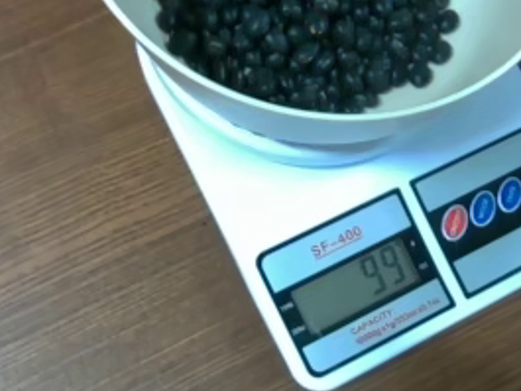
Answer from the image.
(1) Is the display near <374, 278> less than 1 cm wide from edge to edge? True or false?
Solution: False
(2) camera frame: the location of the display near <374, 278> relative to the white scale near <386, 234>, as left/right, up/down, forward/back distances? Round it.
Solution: Left by 1 cm, down by 2 cm, back by 0 cm
